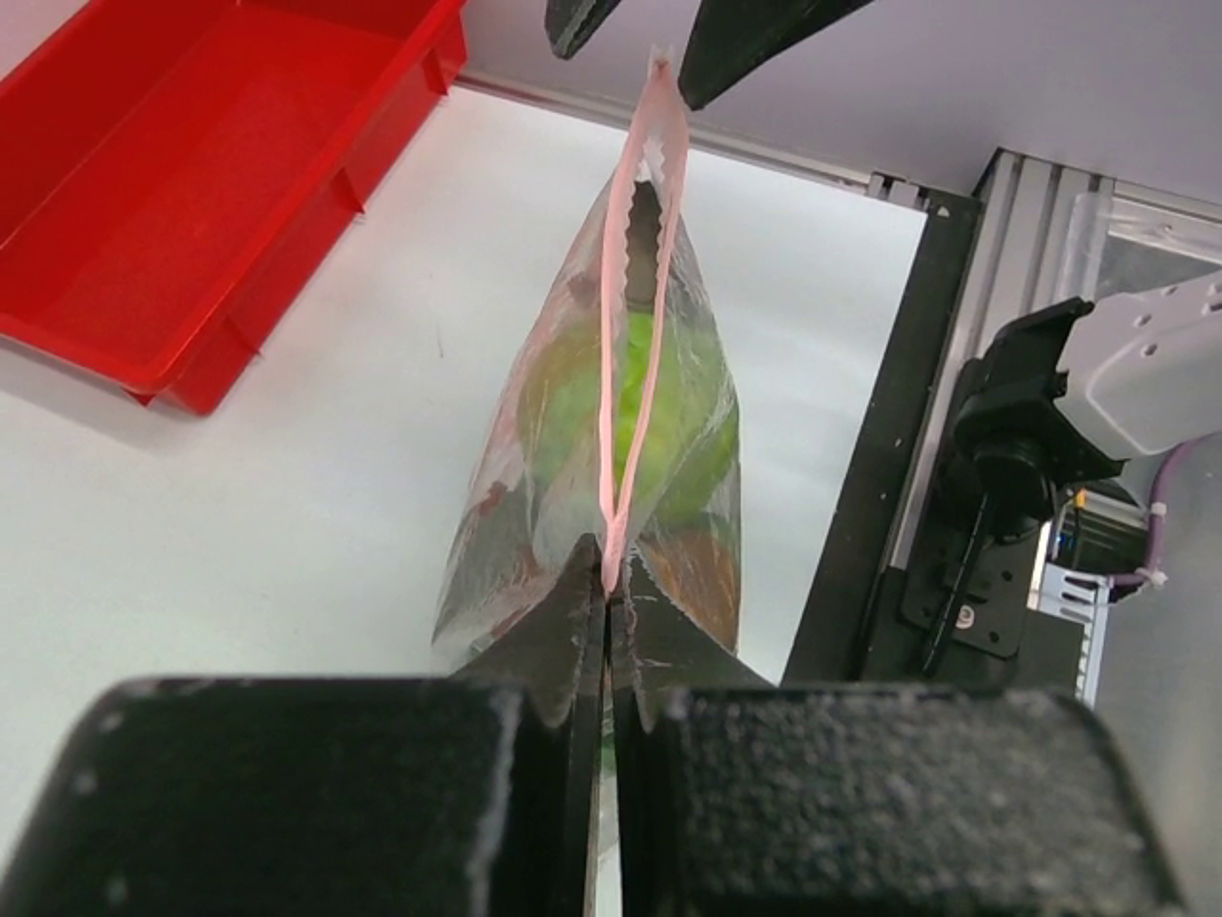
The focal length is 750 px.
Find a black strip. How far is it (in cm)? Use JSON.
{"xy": [829, 644], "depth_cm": 46.1}
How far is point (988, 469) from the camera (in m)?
0.385
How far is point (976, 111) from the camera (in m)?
0.590
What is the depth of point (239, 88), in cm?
67.9
